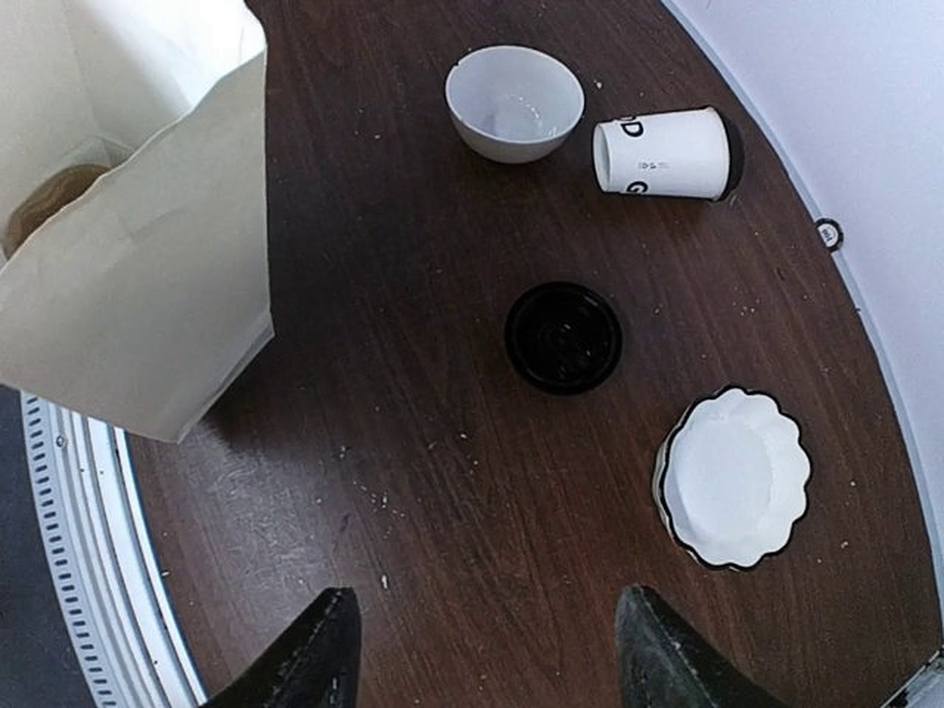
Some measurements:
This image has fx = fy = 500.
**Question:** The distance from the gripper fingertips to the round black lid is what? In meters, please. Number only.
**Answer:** 0.307

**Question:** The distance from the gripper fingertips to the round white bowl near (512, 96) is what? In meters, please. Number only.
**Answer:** 0.440

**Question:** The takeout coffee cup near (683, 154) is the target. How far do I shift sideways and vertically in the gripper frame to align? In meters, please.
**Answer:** 0.163 right; 0.087 up

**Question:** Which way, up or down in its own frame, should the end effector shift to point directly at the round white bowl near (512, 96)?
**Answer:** up

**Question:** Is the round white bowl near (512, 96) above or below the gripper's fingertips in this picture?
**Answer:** above

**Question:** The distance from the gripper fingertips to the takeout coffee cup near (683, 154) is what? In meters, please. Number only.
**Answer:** 0.382

